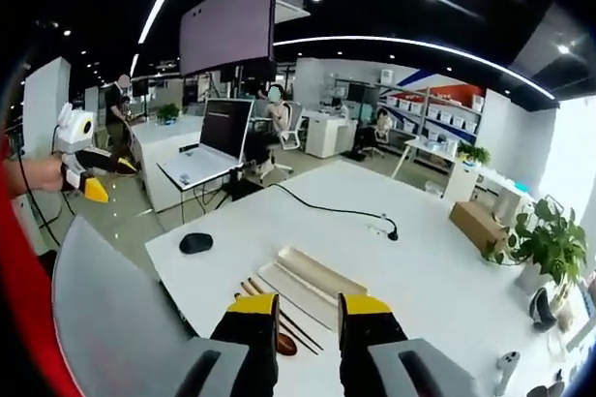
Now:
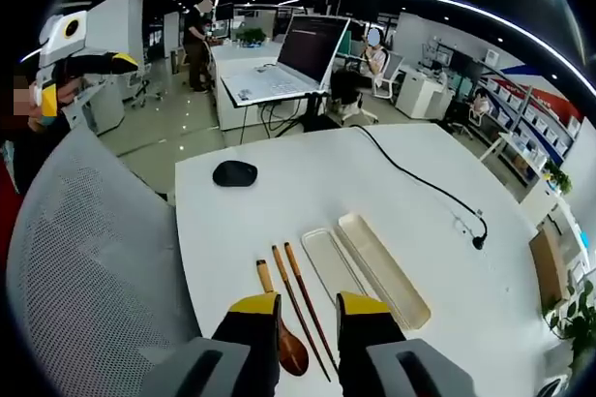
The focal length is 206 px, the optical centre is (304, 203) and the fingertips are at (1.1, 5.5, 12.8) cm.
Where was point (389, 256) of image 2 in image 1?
[322, 266]
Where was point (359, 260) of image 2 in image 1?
[303, 275]
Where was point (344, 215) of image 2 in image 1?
[281, 250]
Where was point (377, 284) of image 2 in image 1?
[321, 285]
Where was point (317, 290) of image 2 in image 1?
[282, 302]
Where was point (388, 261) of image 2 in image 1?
[323, 269]
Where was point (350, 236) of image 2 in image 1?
[291, 262]
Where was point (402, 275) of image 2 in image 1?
[337, 274]
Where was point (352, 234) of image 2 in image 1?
[292, 260]
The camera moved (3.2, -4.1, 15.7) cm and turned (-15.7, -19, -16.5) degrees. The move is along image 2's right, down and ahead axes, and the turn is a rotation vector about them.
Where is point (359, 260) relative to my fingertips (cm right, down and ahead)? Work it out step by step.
Match in image 1: (303, 275)
Lens distortion: small
Without the rotation = (303, 275) rotated by (15.7, 19, 16.5) degrees = (359, 224)
Shift in y = 224 - 260 = -36 px
Pixels from centre = 224 - 203 = 21 px
Depth = (focal length * move down - pixels from centre * move ahead) / shift = (206 * (-4.1) - 21 * 15.7) / (-36) = (-844.6 - 329.7) / (-36) = -1174.3 / (-36) = 32.6 cm
Right of the camera ≈ 9.1 cm
Down from the camera ≈ 9.6 cm
From the fingertips = (right, down, depth) - fingertips = (9.1, 9.6, 32.6) - (1.1, 5.5, 12.8) = (8.0, 4.1, 19.8) cm
Would the fingertips close on that exact spot? no
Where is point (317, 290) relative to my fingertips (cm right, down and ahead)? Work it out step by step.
Match in image 1: (282, 302)
Lens distortion: small
Without the rotation = (282, 302) rotated by (15.7, 19, 16.5) degrees = (332, 240)
Shift in y = 240 - 290 = -50 px
Pixels from centre = 240 - 203 = 37 px
Depth = (focal length * move down - pixels from centre * move ahead) / shift = (206 * (-4.1) - 37 * 15.7) / (-50) = (-844.6 - 580.9) / (-50) = -1425.5 / (-50) = 28.5 cm
Right of the camera ≈ 1.9 cm
Down from the camera ≈ 13.1 cm
From the fingertips = (right, down, depth) - fingertips = (1.9, 13.1, 28.5) - (1.1, 5.5, 12.8) = (0.8, 7.6, 15.7) cm
Would the fingertips close on that exact spot? no
